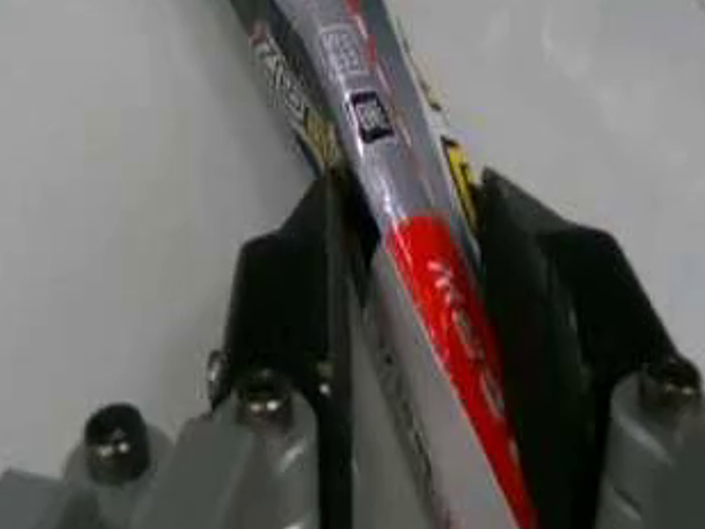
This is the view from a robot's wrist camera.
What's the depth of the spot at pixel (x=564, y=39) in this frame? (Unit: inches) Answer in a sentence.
Looking through the camera, the spot at pixel (x=564, y=39) is about 6.8 inches away.
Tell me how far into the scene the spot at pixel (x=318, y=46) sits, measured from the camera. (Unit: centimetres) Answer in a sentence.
In camera coordinates, the spot at pixel (x=318, y=46) has a depth of 13.4 centimetres.
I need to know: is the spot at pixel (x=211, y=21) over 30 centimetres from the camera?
No.
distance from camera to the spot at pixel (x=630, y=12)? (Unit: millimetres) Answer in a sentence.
The spot at pixel (x=630, y=12) is at a depth of 185 millimetres.
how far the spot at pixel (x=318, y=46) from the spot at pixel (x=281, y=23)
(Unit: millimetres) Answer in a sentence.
The actual distance between the spot at pixel (x=318, y=46) and the spot at pixel (x=281, y=23) is close to 9 millimetres.
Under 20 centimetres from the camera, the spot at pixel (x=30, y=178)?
Yes.
